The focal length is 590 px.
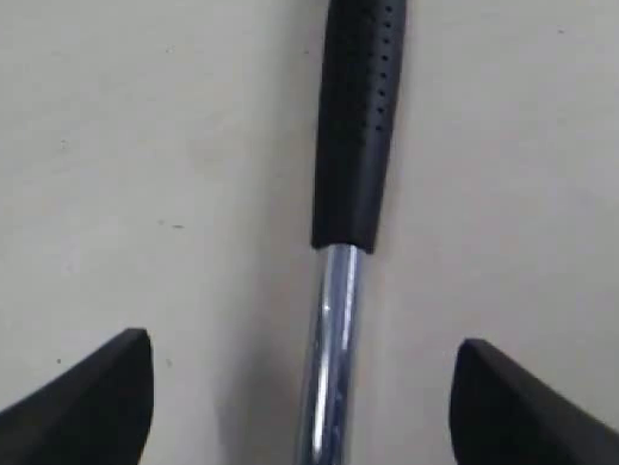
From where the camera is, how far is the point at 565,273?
15.9 centimetres

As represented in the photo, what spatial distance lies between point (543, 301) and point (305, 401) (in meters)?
0.068

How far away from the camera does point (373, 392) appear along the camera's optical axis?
15.3 centimetres

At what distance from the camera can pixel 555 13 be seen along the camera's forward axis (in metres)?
0.182

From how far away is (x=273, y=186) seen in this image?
0.172m

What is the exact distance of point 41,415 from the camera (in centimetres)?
8.0

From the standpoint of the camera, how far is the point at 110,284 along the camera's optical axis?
0.541 feet

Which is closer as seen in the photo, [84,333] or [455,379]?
[455,379]

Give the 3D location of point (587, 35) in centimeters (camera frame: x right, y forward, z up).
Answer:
(8.2, 17.9, 5.8)

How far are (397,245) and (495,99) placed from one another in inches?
2.08

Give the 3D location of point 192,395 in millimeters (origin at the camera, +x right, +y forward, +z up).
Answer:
(-31, 155, -43)

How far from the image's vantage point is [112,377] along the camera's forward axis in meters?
0.095

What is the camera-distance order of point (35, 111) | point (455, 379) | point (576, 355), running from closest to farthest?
point (455, 379)
point (576, 355)
point (35, 111)

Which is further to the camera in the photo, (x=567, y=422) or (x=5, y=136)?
(x=5, y=136)

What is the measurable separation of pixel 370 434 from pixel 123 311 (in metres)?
0.074

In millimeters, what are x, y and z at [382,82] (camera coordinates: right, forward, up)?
(20, 163, 41)

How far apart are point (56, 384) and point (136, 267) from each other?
0.078 m

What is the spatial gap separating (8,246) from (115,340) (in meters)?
0.082

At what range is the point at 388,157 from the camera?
0.527 ft

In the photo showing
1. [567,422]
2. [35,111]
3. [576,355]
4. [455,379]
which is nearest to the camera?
[567,422]

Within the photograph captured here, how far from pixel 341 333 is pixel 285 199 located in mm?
46

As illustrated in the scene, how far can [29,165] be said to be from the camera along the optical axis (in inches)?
6.94
